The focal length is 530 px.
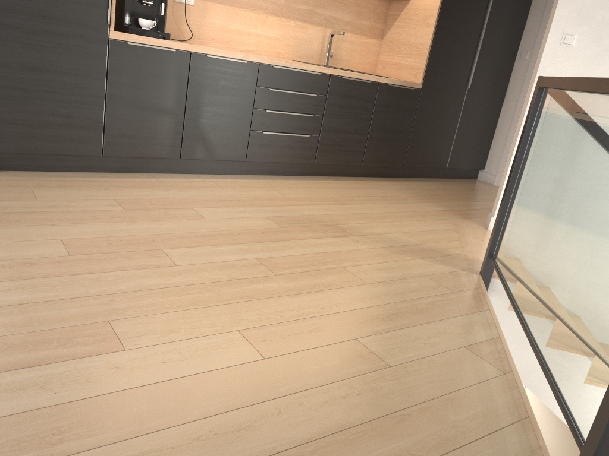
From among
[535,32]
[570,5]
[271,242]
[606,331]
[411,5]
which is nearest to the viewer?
[606,331]

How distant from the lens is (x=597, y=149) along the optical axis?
5.37ft

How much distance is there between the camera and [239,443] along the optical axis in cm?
127

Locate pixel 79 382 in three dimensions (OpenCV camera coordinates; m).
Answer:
(-0.59, 0.41, 1.38)

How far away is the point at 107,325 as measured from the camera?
1.67 m

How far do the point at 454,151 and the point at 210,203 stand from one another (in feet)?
9.50

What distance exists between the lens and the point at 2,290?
1753 mm

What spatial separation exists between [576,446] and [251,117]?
4.12 metres

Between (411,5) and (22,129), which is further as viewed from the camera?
(411,5)

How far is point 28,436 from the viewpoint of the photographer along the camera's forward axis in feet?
3.87

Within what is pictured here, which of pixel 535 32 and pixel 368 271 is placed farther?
pixel 535 32

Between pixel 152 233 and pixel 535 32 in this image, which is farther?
pixel 535 32

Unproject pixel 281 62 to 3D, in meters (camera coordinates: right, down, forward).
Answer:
(-0.16, -1.16, 3.69)

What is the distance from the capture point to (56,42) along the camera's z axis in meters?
2.87

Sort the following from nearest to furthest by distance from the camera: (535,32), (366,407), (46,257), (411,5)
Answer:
(366,407) < (46,257) < (411,5) < (535,32)

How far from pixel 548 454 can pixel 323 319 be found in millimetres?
834

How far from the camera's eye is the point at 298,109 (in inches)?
154

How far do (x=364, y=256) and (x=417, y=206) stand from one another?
136 cm

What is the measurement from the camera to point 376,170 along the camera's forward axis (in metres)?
4.65

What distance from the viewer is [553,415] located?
4.96 metres

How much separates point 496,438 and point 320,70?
3031mm

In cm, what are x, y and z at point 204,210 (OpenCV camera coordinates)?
(-56, -10, 294)

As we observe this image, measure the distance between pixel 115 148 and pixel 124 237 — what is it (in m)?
1.09
